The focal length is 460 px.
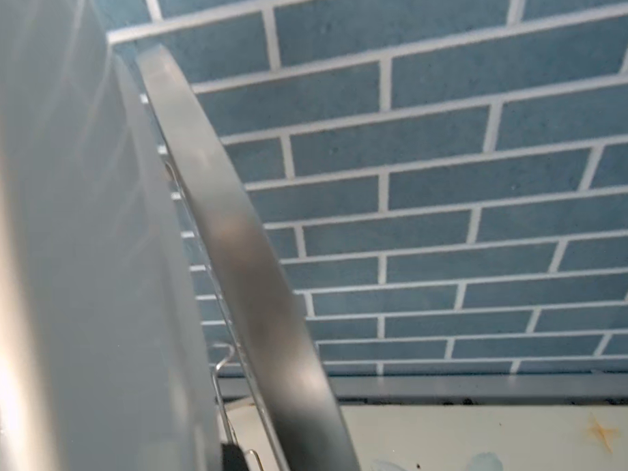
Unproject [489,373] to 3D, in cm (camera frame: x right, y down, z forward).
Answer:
(16.3, 12.7, 54.0)

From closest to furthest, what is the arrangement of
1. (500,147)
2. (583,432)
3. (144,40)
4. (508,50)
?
(144,40) → (508,50) → (500,147) → (583,432)

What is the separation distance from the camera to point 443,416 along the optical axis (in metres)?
0.50

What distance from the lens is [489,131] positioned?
329mm

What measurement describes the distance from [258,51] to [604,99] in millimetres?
205

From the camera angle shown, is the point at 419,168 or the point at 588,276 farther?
the point at 588,276

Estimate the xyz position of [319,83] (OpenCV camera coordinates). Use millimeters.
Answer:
(1, -87, 289)

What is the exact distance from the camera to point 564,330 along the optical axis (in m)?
0.49

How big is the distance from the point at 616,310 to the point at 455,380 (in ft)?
0.47

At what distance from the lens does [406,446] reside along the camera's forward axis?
1.576ft

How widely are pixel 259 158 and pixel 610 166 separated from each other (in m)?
0.23

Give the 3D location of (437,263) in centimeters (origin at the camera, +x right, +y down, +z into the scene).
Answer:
(9.2, 2.0, 41.7)

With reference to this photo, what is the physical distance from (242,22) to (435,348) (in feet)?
1.18

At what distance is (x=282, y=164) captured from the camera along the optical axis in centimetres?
32.9

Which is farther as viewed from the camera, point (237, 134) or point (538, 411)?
point (538, 411)

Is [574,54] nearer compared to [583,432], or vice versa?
[574,54]

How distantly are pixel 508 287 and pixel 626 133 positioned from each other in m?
0.15

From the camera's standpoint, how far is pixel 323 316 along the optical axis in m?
0.46

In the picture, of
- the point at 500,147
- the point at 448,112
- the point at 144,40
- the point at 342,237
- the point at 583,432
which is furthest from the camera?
the point at 583,432

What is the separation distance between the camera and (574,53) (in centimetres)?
29.8

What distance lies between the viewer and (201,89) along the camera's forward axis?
28.0 cm

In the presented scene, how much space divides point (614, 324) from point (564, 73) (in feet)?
0.86

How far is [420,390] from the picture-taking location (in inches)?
20.39
